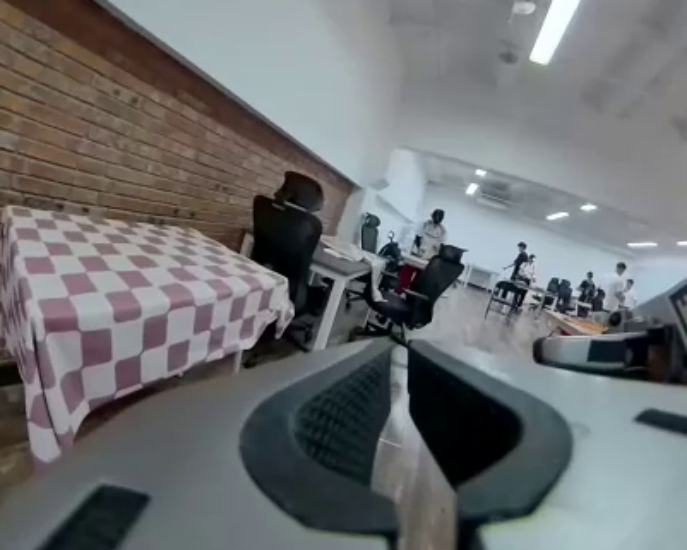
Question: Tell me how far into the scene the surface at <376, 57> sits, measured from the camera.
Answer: Around 1.9 m.

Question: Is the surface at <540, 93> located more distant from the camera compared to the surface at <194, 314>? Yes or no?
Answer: Yes

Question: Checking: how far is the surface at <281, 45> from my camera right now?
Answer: I'd say 1.1 m.

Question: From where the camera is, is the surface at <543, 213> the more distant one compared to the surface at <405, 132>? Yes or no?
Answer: Yes

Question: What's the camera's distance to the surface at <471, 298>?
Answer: Roughly 4.9 m from the viewpoint.

